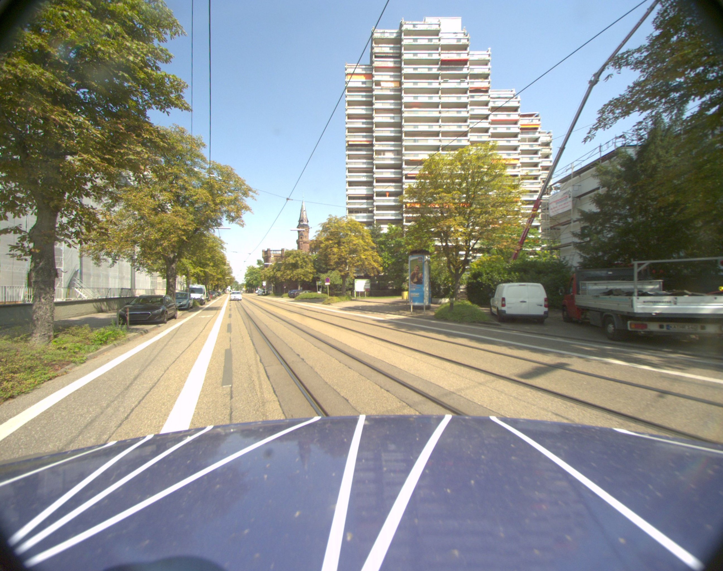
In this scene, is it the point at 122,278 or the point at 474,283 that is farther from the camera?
the point at 122,278

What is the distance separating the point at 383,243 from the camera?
41.1m

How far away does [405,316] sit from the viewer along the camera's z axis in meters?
14.9

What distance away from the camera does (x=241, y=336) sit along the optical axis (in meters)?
9.09

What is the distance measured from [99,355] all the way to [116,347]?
1059 millimetres

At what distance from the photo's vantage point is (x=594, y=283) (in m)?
8.89

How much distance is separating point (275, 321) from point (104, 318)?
1052 cm

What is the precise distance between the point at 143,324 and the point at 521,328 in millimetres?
16859

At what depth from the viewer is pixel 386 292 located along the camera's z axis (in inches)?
1658

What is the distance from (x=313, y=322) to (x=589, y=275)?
11.7 meters

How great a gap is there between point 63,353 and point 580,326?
16.1 metres

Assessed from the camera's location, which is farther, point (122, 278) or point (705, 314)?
point (122, 278)

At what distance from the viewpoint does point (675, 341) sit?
6.11 metres

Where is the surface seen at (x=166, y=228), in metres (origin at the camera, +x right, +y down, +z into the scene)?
(-11.13, -3.40, 14.43)

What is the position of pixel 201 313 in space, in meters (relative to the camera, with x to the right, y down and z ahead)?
(-11.99, 1.89, 18.87)

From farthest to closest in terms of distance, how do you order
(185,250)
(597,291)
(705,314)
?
(185,250) > (597,291) > (705,314)

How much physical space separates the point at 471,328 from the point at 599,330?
431 cm

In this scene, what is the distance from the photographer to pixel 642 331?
6456 mm

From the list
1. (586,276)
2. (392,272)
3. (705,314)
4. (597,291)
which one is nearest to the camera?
(705,314)

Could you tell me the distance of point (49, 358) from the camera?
5.51m

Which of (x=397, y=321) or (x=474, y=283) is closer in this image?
(x=397, y=321)

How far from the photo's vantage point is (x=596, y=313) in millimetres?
8268

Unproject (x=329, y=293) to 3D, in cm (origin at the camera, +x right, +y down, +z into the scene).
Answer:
(-658, 101, 5021)
